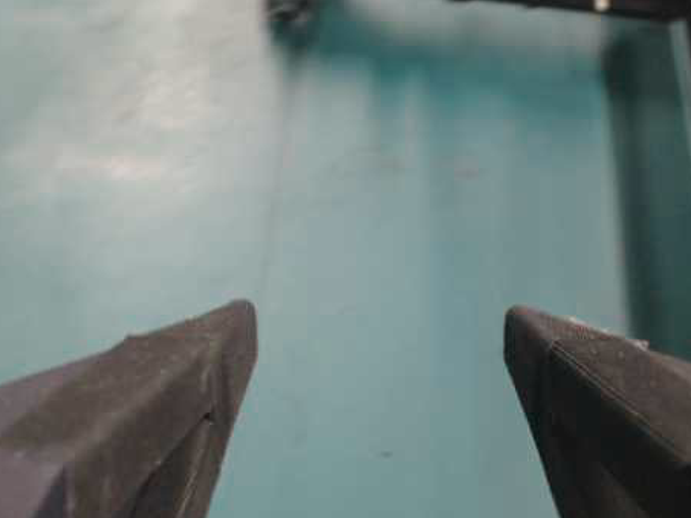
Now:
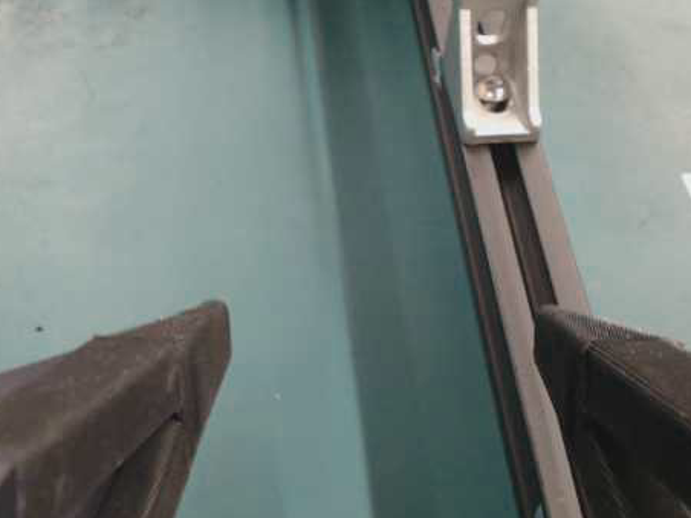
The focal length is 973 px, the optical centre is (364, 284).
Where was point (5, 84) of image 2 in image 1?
[359, 227]
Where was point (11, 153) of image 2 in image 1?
[365, 290]
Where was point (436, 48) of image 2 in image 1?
out of view
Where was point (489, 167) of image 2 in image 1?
out of view
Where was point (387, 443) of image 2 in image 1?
out of view
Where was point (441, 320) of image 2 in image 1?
out of view
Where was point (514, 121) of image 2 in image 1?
out of view
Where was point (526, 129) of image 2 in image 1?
out of view
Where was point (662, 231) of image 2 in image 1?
out of view
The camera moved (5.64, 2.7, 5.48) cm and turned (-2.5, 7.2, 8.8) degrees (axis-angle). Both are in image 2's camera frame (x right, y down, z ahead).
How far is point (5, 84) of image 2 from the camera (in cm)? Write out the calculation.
In image 1: (359, 227)
Lens distortion: small
With the camera's turn undone = (359, 227) rotated by (2.5, -7.2, -8.8) degrees = (224, 195)
Parallax in x = 224 - 5 = 219 px
Pixels from centre = 224 - 364 = -140 px
Depth = (focal length * move right - pixels from centre * move ahead) / parallax = (973 * 5.64 - (-140) * 5.48) / 219 = (5487.72 - (-767.2)) / 219 = 6254.92 / 219 = 28.6 cm
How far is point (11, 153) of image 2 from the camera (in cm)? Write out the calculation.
In image 1: (365, 290)
Lens distortion: small
With the camera's turn undone = (365, 290) rotated by (2.5, -7.2, -8.8) degrees = (240, 257)
Parallax in x = 240 - 11 = 229 px
Pixels from centre = 240 - 364 = -124 px
Depth = (focal length * move right - pixels from centre * move ahead) / parallax = (973 * 5.64 - (-124) * 5.48) / 229 = (5487.72 - (-679.52)) / 229 = 6167.24 / 229 = 26.9 cm
